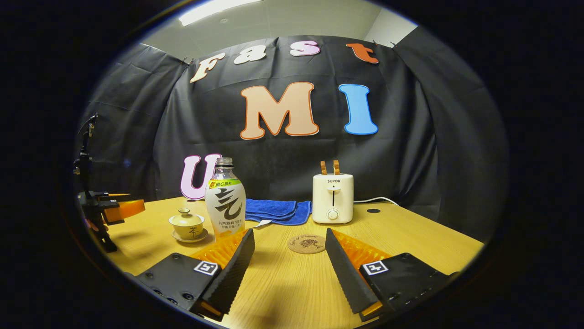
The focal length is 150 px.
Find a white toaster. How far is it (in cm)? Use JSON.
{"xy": [333, 198], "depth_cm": 39.3}
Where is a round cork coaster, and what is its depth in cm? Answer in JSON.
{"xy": [307, 243], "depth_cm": 28.4}
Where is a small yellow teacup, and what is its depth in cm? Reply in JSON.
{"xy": [187, 225], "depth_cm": 21.7}
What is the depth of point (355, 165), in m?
0.603
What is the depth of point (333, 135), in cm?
62.2
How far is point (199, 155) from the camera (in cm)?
70.8
